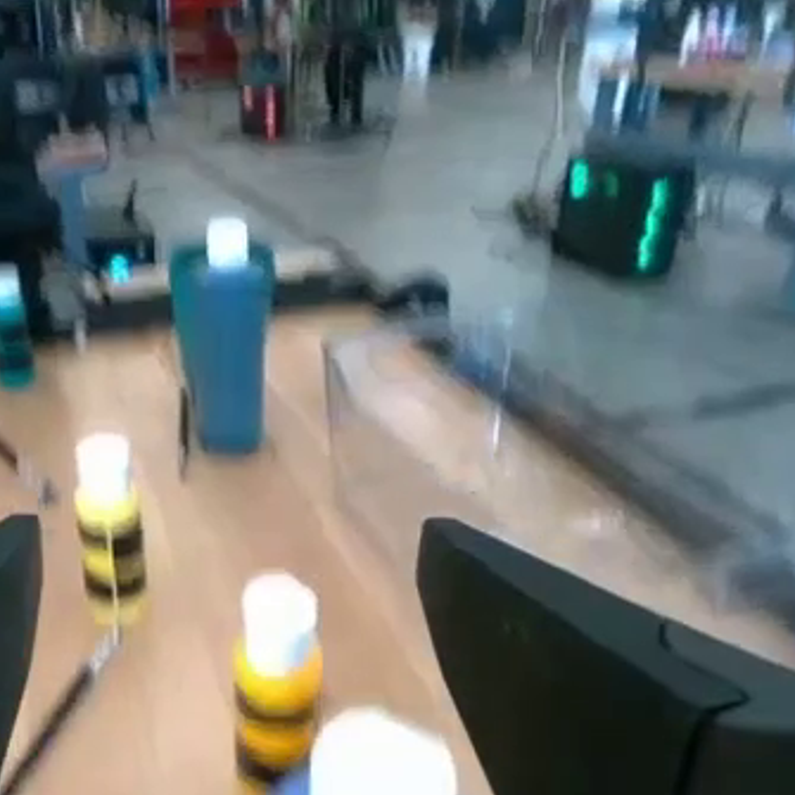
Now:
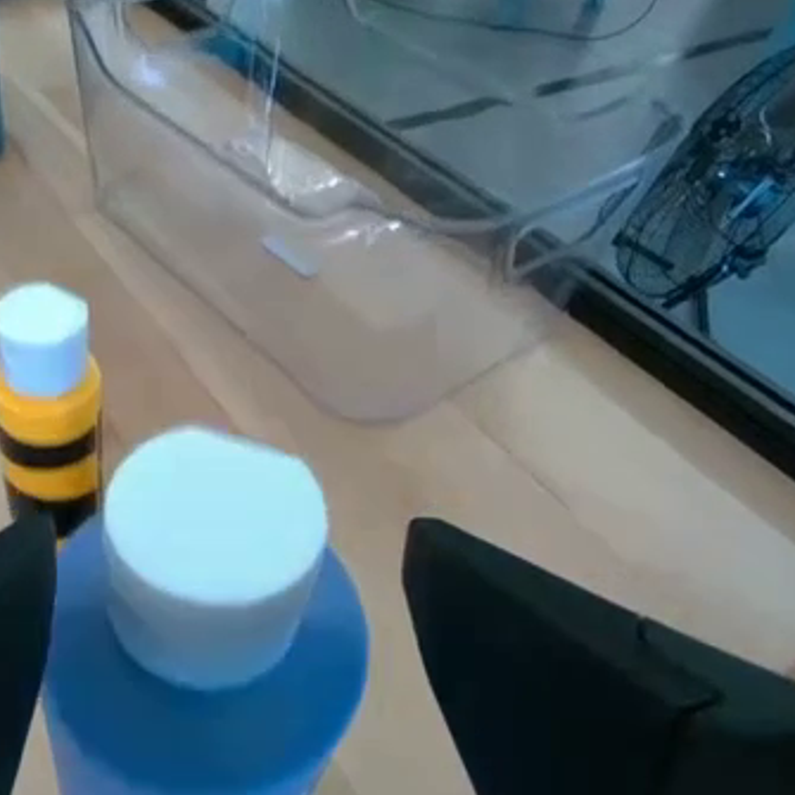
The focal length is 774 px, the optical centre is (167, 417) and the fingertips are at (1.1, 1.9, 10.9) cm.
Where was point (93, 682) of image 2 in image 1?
out of view
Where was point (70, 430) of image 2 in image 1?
[293, 704]
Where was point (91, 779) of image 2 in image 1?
out of view
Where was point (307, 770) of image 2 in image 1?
out of view
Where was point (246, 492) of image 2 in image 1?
[400, 766]
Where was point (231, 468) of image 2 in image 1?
[392, 748]
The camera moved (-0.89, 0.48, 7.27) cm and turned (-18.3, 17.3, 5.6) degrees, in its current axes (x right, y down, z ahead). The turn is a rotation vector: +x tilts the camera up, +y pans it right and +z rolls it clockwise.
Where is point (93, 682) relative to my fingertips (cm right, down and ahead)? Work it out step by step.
Same point in image 1: out of view, so can't triangulate
Depth ≈ 10.0 cm
Right of the camera = (x − centre x) × depth / focal length = (93 − 167) × 10.0 / 774 = -1.0 cm
Down from the camera = (y − centre y) × depth / focal length = (682 − 417) × 10.0 / 774 = 3.4 cm
Offset = (right, down, depth) − fingertips = (-1.0, 3.4, 10.0) − (1.1, 1.9, 10.9) = (-2.1, 1.5, -0.9) cm
Would closing now pinch that exact spot? maybe
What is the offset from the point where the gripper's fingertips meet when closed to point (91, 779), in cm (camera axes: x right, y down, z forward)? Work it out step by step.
Same point in image 1: out of view, so can't triangulate
Depth ≈ 10.0 cm
Right of the camera = (x − centre x) × depth / focal length = (91 − 167) × 10.0 / 774 = -1.0 cm
Down from the camera = (y − centre y) × depth / focal length = (779 − 417) × 10.0 / 774 = 4.7 cm
Offset = (right, down, depth) − fingertips = (-1.0, 4.7, 10.0) − (1.1, 1.9, 10.9) = (-2.1, 2.8, -0.9) cm
Would closing now pinch that exact spot? no
